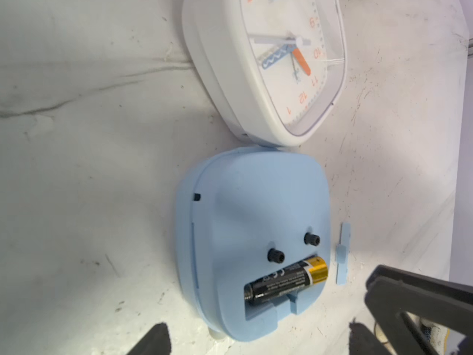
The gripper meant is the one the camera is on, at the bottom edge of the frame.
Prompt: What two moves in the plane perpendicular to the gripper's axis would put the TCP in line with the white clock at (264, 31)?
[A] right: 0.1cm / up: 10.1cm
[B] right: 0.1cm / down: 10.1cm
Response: A

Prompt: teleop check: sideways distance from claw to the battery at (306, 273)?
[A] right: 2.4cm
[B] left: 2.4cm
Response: A

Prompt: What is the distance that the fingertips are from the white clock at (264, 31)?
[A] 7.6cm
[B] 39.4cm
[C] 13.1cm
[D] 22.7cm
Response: C

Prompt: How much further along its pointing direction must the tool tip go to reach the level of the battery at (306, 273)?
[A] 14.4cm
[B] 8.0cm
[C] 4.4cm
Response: C

